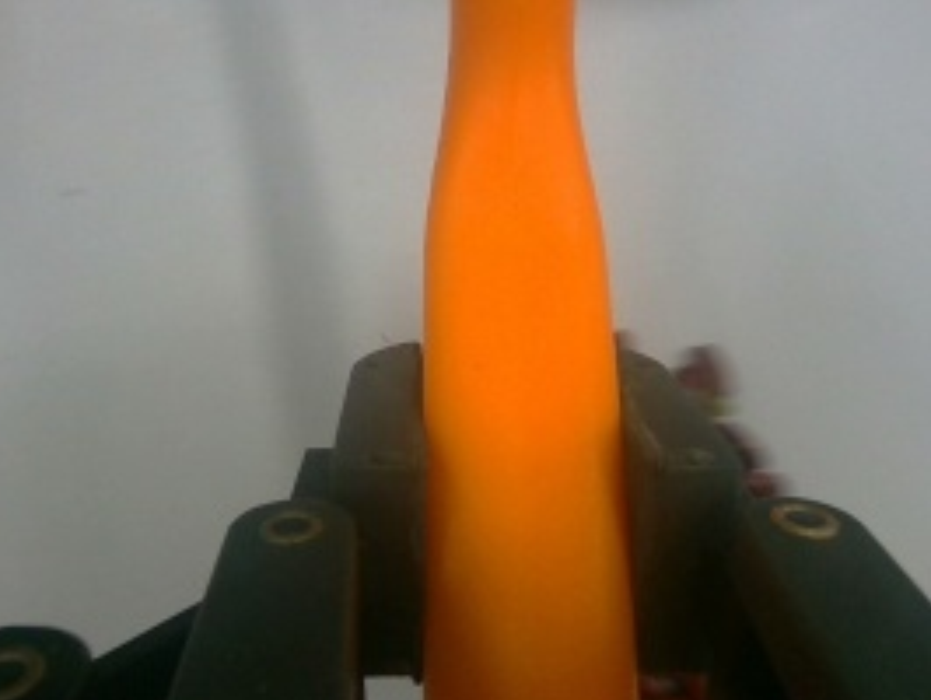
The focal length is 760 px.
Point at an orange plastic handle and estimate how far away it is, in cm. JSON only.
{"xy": [533, 694], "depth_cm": 7.4}
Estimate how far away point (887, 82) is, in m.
0.226
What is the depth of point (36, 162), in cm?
19.7
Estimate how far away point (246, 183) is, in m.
0.201
